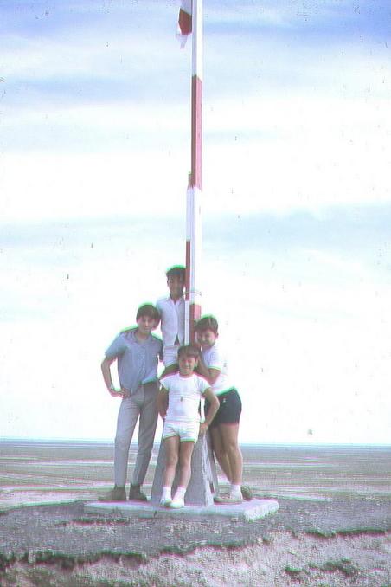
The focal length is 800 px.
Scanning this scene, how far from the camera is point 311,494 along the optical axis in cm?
1212

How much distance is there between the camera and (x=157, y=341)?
298 inches

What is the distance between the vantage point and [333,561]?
6211 mm

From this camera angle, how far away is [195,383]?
6953 mm

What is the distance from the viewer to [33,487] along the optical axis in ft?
43.7

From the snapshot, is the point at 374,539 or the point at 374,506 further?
the point at 374,506

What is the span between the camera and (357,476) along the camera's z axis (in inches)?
707

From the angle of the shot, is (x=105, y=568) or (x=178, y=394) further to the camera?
(x=178, y=394)

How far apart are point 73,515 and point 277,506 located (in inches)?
76.2

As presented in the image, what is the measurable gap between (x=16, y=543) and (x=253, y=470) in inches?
575

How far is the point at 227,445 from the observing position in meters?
7.25

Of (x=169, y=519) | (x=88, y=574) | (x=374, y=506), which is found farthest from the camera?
(x=374, y=506)

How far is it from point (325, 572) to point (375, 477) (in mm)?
12211

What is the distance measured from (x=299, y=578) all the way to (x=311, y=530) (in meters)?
0.75

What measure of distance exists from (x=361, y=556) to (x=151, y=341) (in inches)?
104

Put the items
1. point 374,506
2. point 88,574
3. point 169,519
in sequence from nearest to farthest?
point 88,574, point 169,519, point 374,506

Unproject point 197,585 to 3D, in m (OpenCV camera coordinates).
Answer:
(0.01, 1.98, 5.45)

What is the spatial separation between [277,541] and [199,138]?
3828mm

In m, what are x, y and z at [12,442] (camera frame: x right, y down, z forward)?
(-14.58, 11.89, 63.88)

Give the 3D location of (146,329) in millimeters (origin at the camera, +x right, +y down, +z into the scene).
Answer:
(-454, 333, 7438)

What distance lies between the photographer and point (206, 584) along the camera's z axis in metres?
5.46

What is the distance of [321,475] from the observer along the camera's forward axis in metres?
18.0

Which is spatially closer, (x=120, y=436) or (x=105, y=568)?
(x=105, y=568)
